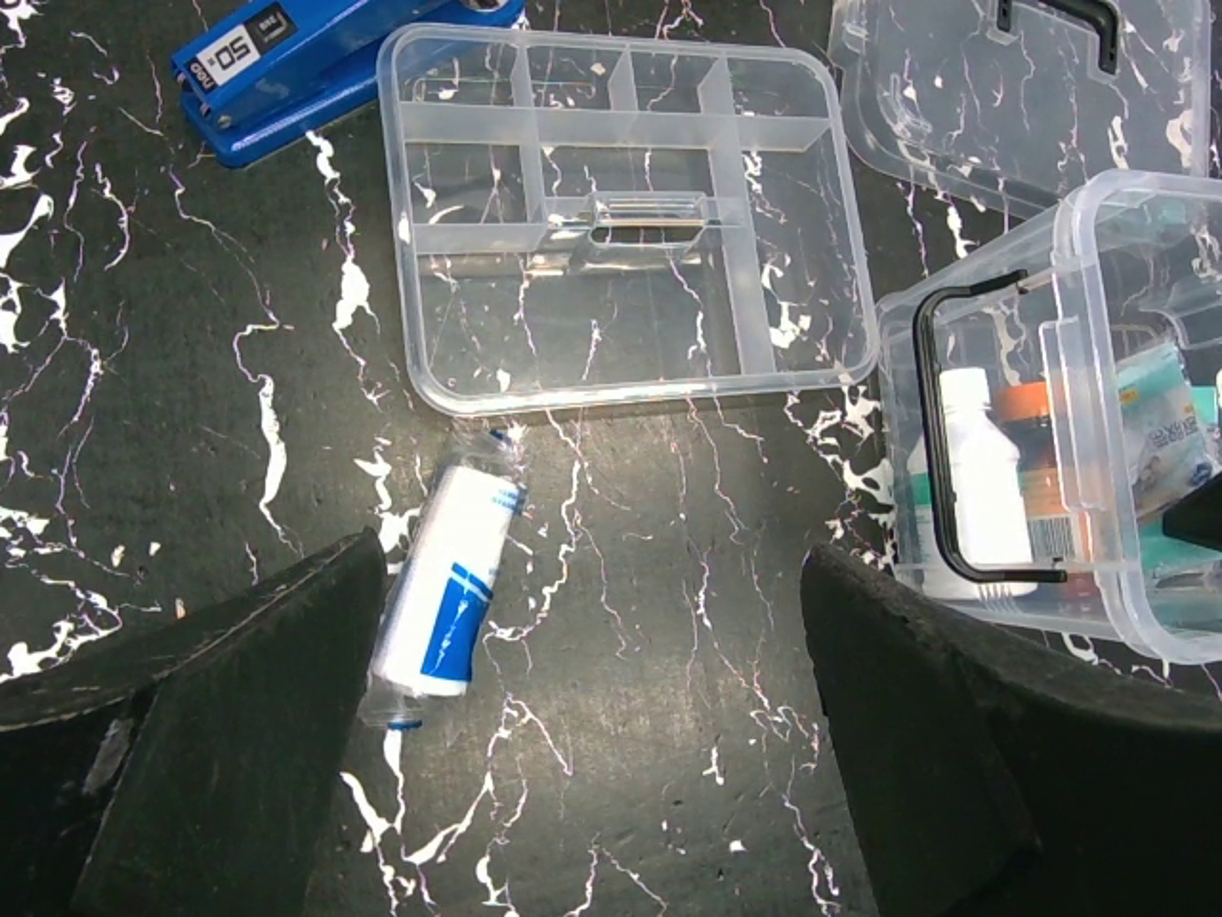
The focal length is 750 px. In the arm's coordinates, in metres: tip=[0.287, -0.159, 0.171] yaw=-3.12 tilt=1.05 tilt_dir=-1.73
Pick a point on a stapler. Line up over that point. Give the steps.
Stapler: at (281, 67)
Going straight down, the gripper lands at: (489, 567)
Gap right in the image ≈ -0.081 m
Gap up in the image ≈ 0.174 m
Image right, in the arm's axes = (cos(yaw), sin(yaw)) = (cos(-3.12), sin(-3.12)) = (-1.000, -0.022)
Image up, in the arm's axes = (-sin(yaw), cos(yaw)) = (0.022, -1.000)
Move = gap right × image right + gap up × image up = -0.081 × (-1.000, -0.022) + 0.174 × (0.022, -1.000) = (0.085, -0.172) m
New position = tip + move = (0.287, -0.159) + (0.085, -0.172) = (0.372, -0.331) m
Distance to move = √(0.085² + (-0.172)²) = 0.192 m
Already lined up (within 0.02 m)? 0.192 ≥ 0.02, so no
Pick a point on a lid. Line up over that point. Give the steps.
Lid: at (625, 214)
Going straight down, the gripper lands at: (489, 567)
Gap right in the image ≈ 0.052 m
Gap up in the image ≈ 0.145 m
Image right, in the arm's axes = (cos(yaw), sin(yaw)) = (cos(-3.12), sin(-3.12)) = (-1.000, -0.022)
Image up, in the arm's axes = (-sin(yaw), cos(yaw)) = (0.022, -1.000)
Move = gap right × image right + gap up × image up = 0.052 × (-1.000, -0.022) + 0.145 × (0.022, -1.000) = (-0.049, -0.146) m
New position = tip + move = (0.287, -0.159) + (-0.049, -0.146) = (0.238, -0.305) m
Distance to move = √((-0.049)² + (-0.146)²) = 0.154 m
Already lined up (within 0.02 m)? 0.154 ≥ 0.02, so no
